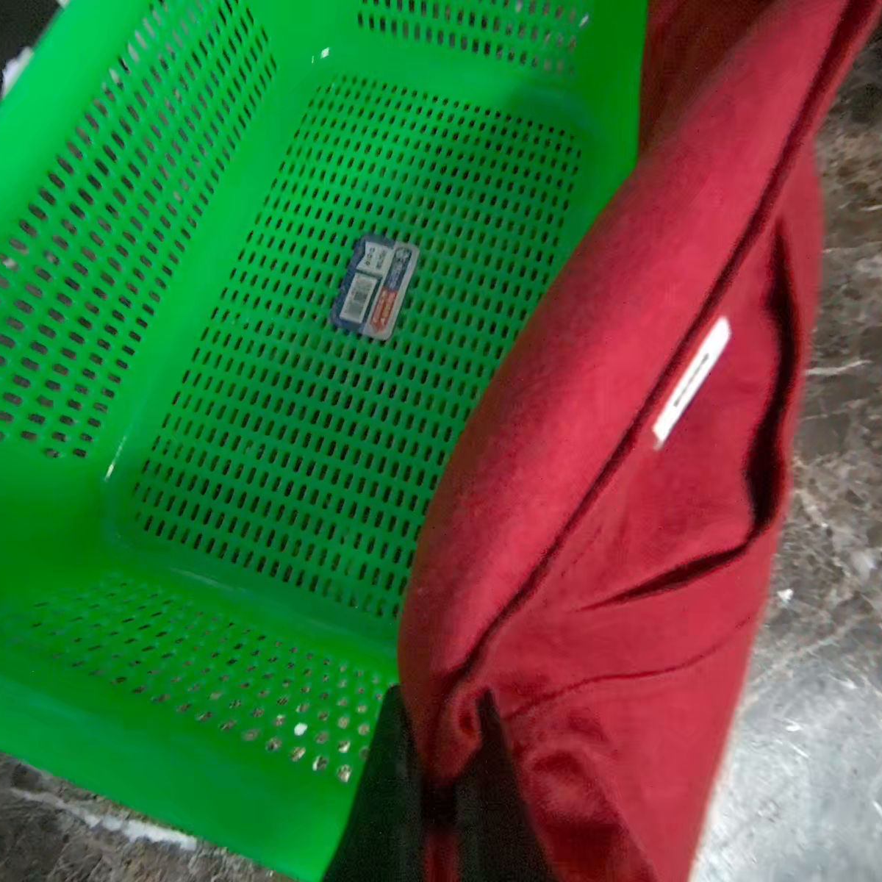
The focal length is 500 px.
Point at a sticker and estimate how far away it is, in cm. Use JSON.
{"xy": [381, 262], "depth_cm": 26.3}
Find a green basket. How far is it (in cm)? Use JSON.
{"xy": [112, 472], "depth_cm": 23.7}
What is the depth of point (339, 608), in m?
0.218
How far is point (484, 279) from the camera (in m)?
0.260
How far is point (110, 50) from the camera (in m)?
0.206
